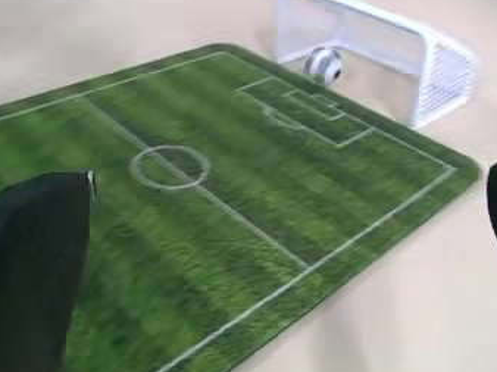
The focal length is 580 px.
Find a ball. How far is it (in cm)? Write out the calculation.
Position in the image: (325, 62)
Edges: (305, 66), (341, 66)
Size in pixels = 341 - 305 = 36 px
True size ~ 2.4 cm
Depth = focal length * true size / size in pixels = 580 * 2.4 / 36 = 38.7 cm
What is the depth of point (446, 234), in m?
0.246
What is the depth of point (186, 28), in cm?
43.1
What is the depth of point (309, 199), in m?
0.259
